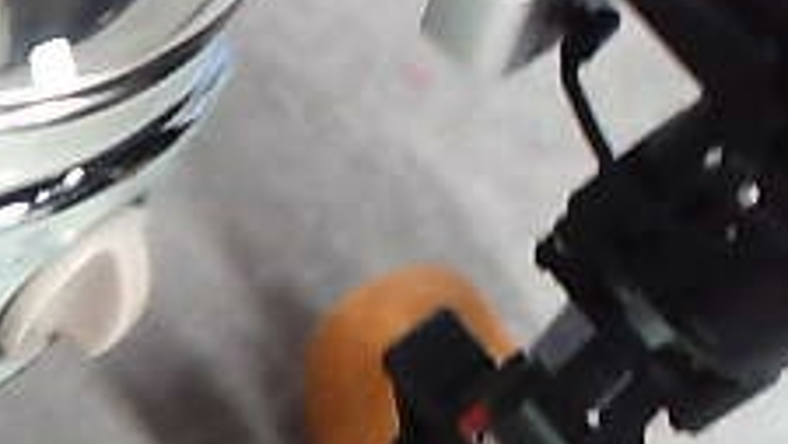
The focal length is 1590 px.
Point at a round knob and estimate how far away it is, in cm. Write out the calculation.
Position in the image: (89, 295)
Edges: (12, 358), (146, 251)
Size in pixels = √((146 − 12)² + (358 − 251)²) = 171 px
Actual size ≈ 3.3 cm
Depth = focal length × actual size / size in pixels = 1590 × 3.3 / 171 = 30.7 cm
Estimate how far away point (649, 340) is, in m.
0.353
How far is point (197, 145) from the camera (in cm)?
48.3
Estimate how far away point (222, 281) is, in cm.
45.6
